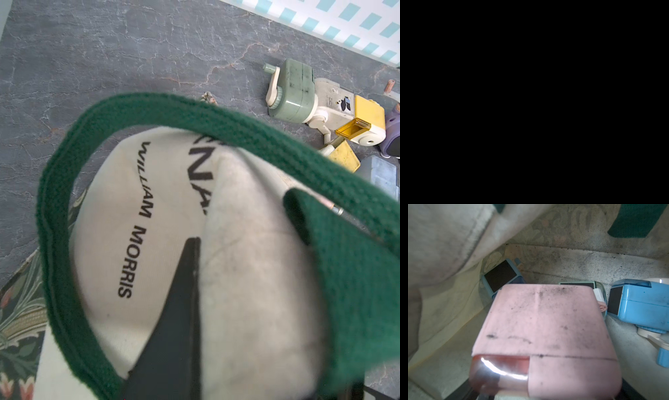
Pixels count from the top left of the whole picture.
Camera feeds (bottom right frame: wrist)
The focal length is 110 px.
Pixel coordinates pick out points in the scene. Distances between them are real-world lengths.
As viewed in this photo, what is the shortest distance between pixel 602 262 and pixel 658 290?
0.107 metres

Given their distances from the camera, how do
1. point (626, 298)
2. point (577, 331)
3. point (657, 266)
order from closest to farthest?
1. point (577, 331)
2. point (626, 298)
3. point (657, 266)

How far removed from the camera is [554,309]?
7.4 centimetres

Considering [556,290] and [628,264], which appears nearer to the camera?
[556,290]

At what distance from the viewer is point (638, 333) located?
0.172 metres

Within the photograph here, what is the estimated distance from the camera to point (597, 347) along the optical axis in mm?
59

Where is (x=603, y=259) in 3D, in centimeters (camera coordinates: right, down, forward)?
(13.8, -8.3, 22.0)

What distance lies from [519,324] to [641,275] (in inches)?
9.65

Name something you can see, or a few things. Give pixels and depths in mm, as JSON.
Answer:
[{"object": "blue sharpener", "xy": [646, 305], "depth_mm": 144}, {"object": "pink sharpener", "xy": [544, 331], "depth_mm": 66}]

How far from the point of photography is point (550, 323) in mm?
68

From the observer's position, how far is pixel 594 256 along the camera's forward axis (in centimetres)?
22.7

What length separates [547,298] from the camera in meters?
0.080

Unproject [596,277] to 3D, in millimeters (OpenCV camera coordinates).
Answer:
(125, -50, 225)

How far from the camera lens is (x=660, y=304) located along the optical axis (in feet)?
0.454

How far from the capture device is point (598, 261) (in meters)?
0.224

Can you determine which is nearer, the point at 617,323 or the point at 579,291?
the point at 579,291

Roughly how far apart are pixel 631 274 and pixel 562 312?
0.214 m
